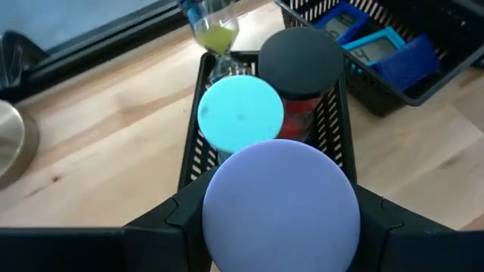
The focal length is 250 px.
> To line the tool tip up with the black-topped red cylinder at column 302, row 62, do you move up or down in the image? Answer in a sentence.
For pointing at the black-topped red cylinder at column 302, row 62, the required shift in the wrist image is up.
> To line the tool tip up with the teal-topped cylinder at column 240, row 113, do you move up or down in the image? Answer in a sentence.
For pointing at the teal-topped cylinder at column 240, row 113, the required shift in the wrist image is up.
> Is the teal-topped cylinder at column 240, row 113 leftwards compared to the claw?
yep
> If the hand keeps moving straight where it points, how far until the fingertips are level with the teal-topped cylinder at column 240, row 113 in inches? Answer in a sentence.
Projected onto the approach axis, the distance from the fingertips to the teal-topped cylinder at column 240, row 113 comes to 1 inch.
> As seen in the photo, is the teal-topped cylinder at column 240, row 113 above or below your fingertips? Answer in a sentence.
In the photo, the teal-topped cylinder at column 240, row 113 is above the fingertips.
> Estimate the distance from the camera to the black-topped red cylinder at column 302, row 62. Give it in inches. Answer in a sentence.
Seen from the camera, the black-topped red cylinder at column 302, row 62 lies at a depth of 5 inches.
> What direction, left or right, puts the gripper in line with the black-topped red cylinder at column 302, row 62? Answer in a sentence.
To line up with the black-topped red cylinder at column 302, row 62, the gripper must shift right.
